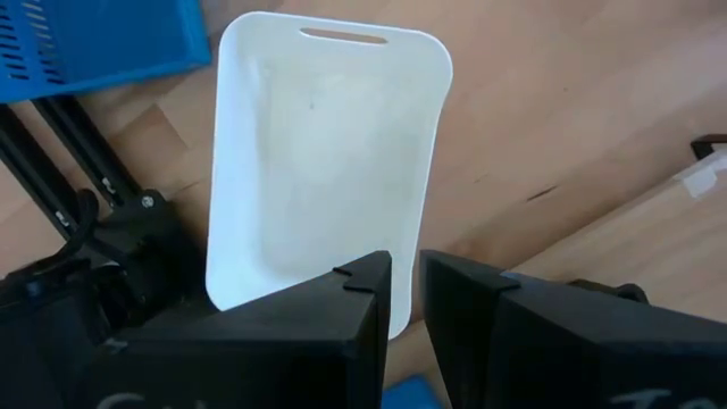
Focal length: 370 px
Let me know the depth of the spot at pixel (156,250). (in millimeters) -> 303 millimeters.
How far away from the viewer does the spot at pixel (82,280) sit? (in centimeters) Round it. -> 26 centimeters.
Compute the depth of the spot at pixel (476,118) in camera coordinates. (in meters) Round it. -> 0.29 meters.
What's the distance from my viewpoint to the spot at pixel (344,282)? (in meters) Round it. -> 0.07 meters.
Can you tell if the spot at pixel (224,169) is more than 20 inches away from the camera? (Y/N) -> N.
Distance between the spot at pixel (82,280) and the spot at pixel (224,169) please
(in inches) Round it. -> 5 inches.
